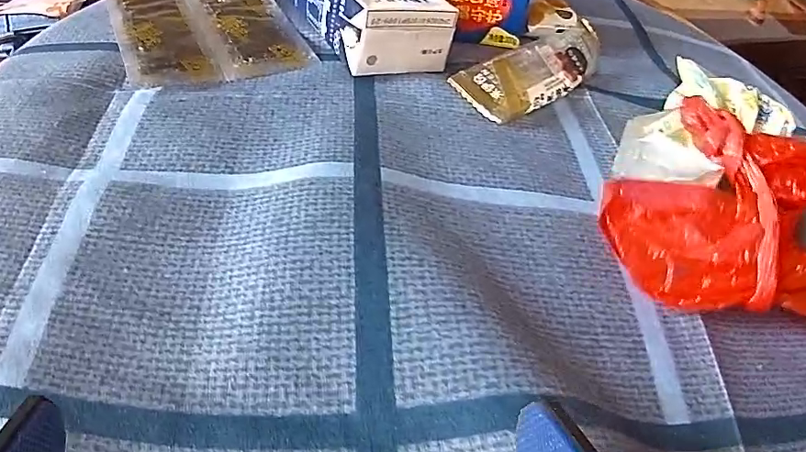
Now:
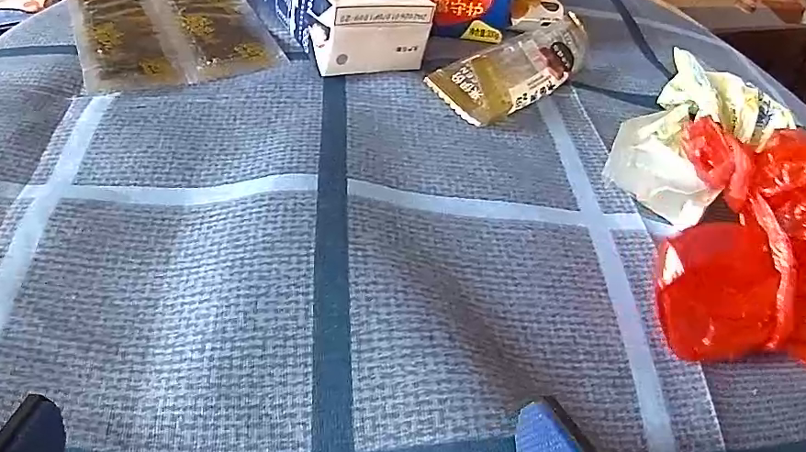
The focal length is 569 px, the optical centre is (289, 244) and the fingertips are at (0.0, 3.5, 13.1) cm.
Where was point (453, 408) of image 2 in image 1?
[485, 367]
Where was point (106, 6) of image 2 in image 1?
[144, 7]
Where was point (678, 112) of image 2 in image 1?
[681, 109]
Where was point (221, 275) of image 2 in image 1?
[267, 251]
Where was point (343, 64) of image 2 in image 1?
[373, 65]
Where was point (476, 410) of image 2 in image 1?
[506, 369]
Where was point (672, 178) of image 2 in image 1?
[676, 168]
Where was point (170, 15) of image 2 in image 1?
[205, 16]
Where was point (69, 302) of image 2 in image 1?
[121, 274]
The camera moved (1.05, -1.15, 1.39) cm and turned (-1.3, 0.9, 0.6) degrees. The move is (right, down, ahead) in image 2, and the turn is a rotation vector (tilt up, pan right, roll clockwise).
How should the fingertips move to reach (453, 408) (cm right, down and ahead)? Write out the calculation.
Same point in image 1: (485, 367)
Lens distortion: small
Without the rotation = (485, 367) rotated by (1.3, -0.9, -0.6) degrees = (475, 351)
Disparity in y = 351 - 408 = -57 px
Pixels from centre = 351 - 244 = 107 px
Depth = (focal length · move down - pixels from centre · move ahead) / disparity = (569 · (-1.15) - 107 · 1.39) / (-57) = (-654.35 - 148.73) / (-57) = -803.08 / (-57) = 14.1 cm
Right of the camera ≈ 4.3 cm
Down from the camera ≈ 4.3 cm
Offset = (right, down, depth) - fingertips = (4.3, 4.3, 14.1) - (0.0, 3.5, 13.1) = (4.3, 0.8, 1.0) cm
Would the fingertips close on that exact spot? maybe
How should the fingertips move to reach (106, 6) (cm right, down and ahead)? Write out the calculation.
Same point in image 1: (144, 7)
Lens distortion: too large to triangulate
Depth by eye ≈ 28.5 cm
Right of the camera ≈ -10.2 cm
Down from the camera ≈ -13.2 cm
Offset = (right, down, depth) - fingertips = (-10.2, -13.2, 28.5) - (0.0, 3.5, 13.1) = (-10.2, -16.7, 15.4) cm
Would the fingertips close on that exact spot? no
